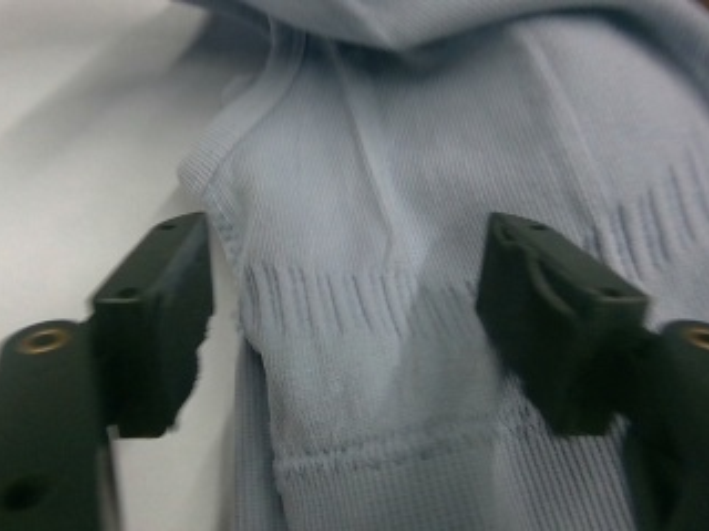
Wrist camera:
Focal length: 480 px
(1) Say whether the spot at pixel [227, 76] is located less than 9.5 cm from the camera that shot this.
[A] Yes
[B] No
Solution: B
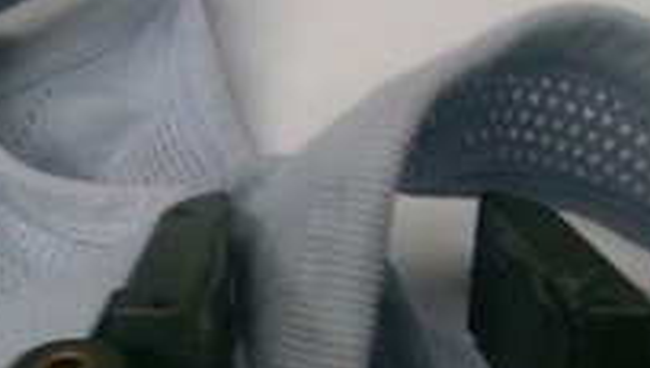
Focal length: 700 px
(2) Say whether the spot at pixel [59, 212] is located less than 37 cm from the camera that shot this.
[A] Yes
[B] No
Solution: A
